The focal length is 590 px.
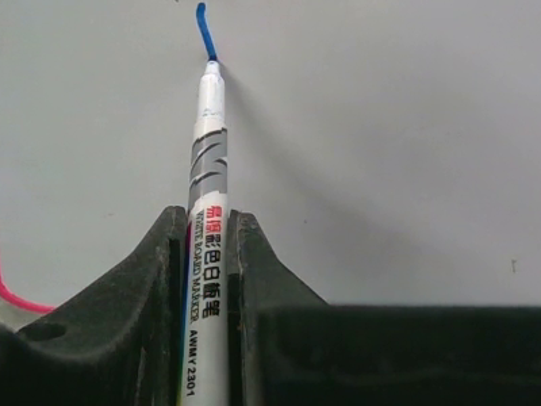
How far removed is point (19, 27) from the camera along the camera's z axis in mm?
175

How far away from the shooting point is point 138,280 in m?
0.101

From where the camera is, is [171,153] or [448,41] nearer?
[448,41]

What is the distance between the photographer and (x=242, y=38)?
0.602ft

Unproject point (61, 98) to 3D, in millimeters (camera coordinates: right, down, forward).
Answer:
(-72, -36, 196)

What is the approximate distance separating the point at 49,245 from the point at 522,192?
19.8 centimetres

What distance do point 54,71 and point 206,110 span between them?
0.202 ft

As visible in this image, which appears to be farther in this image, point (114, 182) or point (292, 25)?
point (114, 182)

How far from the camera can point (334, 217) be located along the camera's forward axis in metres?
0.246

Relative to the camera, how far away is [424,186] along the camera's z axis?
9.32 inches

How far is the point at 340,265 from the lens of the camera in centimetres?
26.8

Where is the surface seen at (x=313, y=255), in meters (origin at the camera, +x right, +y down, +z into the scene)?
(0.018, 0.022, 0.262)

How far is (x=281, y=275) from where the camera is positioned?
0.104m

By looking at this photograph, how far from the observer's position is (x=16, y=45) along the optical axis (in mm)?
180

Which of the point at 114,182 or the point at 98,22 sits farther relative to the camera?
the point at 114,182

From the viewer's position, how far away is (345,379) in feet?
0.110

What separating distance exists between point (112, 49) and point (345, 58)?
0.076 m

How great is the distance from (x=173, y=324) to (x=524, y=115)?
17.5 centimetres

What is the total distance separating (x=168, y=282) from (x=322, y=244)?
0.163 meters

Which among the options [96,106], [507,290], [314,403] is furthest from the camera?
[507,290]

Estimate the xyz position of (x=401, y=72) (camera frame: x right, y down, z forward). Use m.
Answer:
(0.043, -0.044, 0.197)

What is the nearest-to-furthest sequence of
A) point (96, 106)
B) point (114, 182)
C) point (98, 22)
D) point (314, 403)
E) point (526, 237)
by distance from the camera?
point (314, 403)
point (98, 22)
point (96, 106)
point (114, 182)
point (526, 237)

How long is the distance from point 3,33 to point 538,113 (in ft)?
0.607
